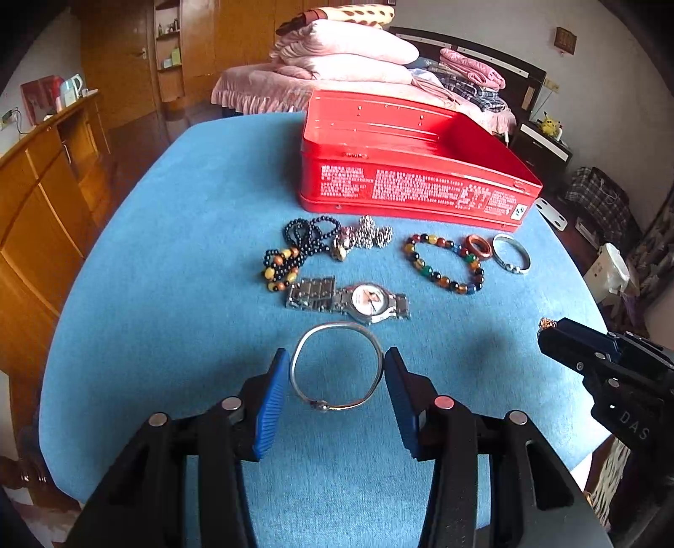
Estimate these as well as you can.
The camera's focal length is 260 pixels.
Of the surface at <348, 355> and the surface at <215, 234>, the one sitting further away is the surface at <215, 234>.
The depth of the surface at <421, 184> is 20 cm.
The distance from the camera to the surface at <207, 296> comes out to 16 cm.
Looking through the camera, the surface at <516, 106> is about 144 cm away.
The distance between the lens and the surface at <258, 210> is 22 cm.
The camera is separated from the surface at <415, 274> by 19 cm.
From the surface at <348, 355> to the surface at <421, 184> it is 15 cm.
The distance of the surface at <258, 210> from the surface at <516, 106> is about 257 cm.
